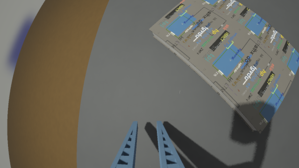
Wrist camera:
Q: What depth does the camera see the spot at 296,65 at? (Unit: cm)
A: The camera is 8.2 cm from the spot at 296,65.
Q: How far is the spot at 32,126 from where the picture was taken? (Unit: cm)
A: Close to 128.1 cm.
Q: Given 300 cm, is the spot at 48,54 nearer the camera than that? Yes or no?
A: Yes.
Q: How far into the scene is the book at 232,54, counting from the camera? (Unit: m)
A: Approximately 0.114 m.
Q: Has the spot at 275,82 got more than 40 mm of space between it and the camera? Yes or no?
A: Yes.
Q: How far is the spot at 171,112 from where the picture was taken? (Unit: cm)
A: It's roughly 14.1 cm from the lens.
